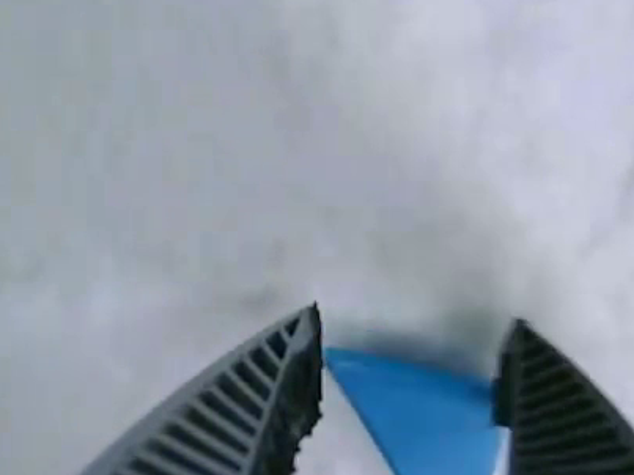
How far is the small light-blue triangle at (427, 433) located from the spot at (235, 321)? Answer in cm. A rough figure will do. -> 4 cm
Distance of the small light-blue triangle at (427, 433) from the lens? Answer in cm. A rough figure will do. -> 12 cm
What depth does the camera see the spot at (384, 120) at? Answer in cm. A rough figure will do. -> 11 cm
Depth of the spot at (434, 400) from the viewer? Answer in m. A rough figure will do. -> 0.12 m
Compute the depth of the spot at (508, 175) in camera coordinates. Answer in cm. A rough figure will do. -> 11 cm
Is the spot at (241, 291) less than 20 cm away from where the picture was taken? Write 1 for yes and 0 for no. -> 1
